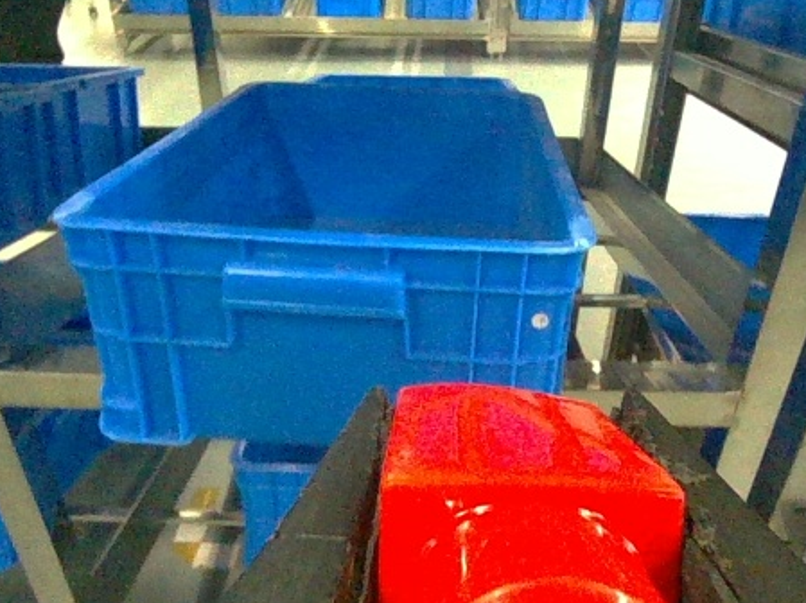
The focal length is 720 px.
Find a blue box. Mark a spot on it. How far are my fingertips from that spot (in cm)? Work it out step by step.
Where the fingertips would meet: at (496, 417), depth ≈ 10.1 cm
Blue box: at (234, 262), depth ≈ 41.9 cm
Ahead = object depth − fingertip depth = 41.9 − 10.1 = 31.8 cm
Right of the fingertips ≈ -12.4 cm
Down from the fingertips ≈ -1.8 cm
Distance = √(ahead² + right² + down²) = √(31.8² + (-12.4)² + (-1.8)²) = 34.2 cm
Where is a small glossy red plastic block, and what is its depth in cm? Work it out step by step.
Position in the image: (528, 472)
Edges: (381, 524), (683, 524)
Apparent size = 683 − 381 = 302 px
Actual size ≈ 3.0 cm
Depth = focal length × actual size ÷ apparent size = 720 × 3.0 ÷ 302 = 7.2 cm
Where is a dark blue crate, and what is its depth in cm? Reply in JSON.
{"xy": [266, 469], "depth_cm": 83.3}
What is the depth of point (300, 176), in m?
0.815
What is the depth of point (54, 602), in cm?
75.4
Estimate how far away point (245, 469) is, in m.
0.836
